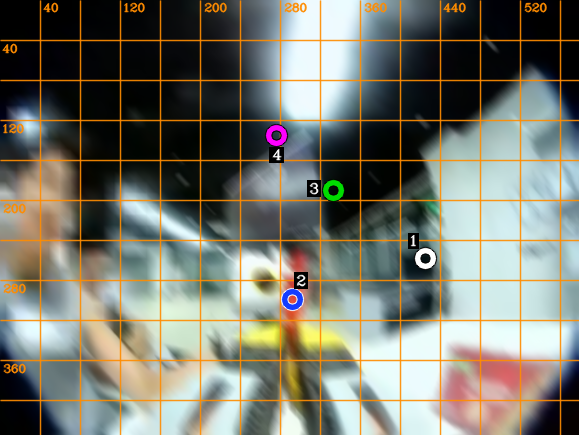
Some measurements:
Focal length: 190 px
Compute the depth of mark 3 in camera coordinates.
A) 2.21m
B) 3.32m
B) 3.32m
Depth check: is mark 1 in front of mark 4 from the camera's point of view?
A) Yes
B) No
B) No
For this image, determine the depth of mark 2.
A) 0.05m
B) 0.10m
B) 0.10m
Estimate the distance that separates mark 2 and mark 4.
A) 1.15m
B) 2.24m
B) 2.24m
